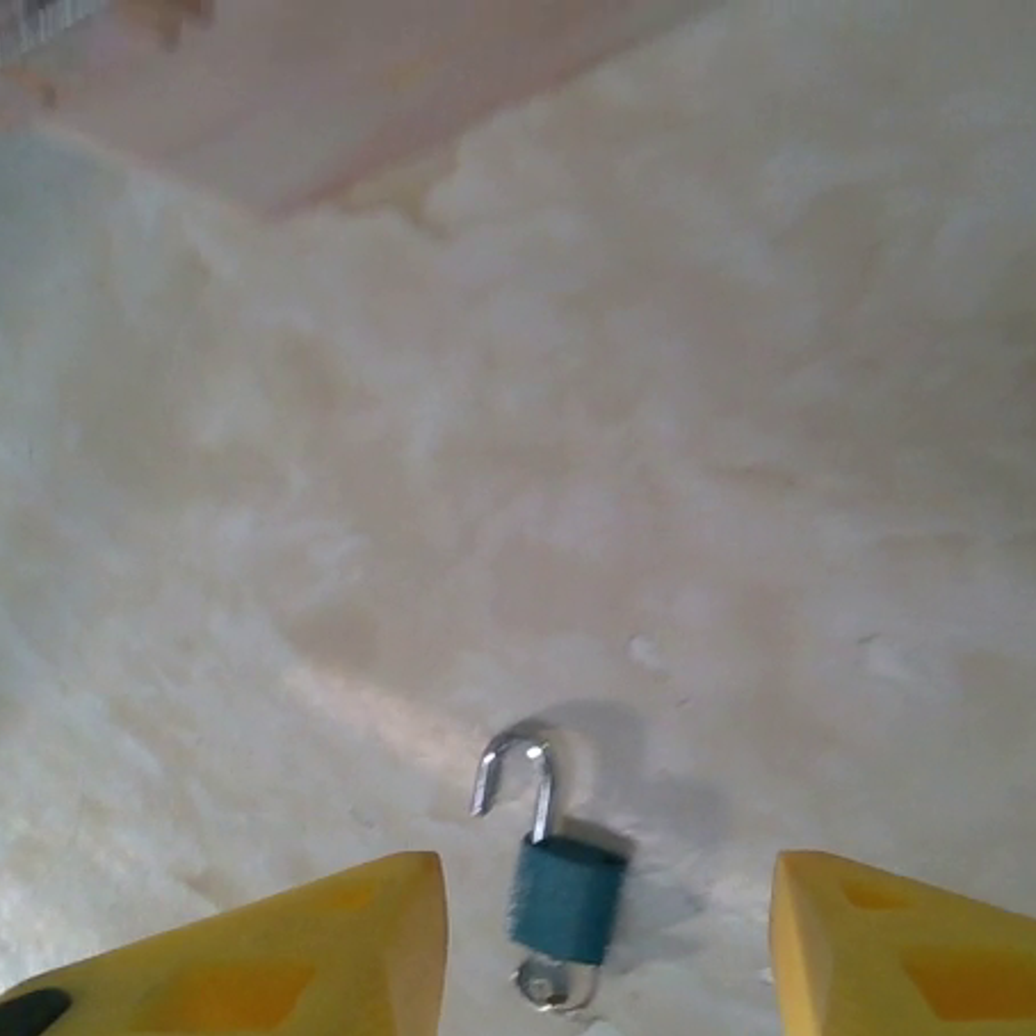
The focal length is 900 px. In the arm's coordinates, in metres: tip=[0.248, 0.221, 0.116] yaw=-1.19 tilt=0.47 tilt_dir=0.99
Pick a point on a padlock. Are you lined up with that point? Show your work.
Padlock: pixel (557, 886)
Spot straight below the gripper: (743, 683)
Gap right in the picture: about -0.042 m
Gap up in the picture: about -0.048 m
Picture right, in the arm's axes = (cos(yaw), sin(yaw)) = (cos(-1.19), sin(-1.19)) = (0.372, -0.928)
Picture up, in the arm's axes = (-sin(yaw), cos(yaw)) = (0.928, 0.372)
Move = gap right * picture right + gap up * picture up = -0.042 * (0.372, -0.928) + (-0.048) * (0.928, 0.372) = (-0.060, 0.021) m
New position = tip + move = (0.248, 0.221) + (-0.060, 0.021) = (0.188, 0.242) m
Distance to move = sqrt((-0.060)^2 + 0.021^2) = 0.064 m
Lined up (within 0.02 m)? 0.064 >= 0.02, so no
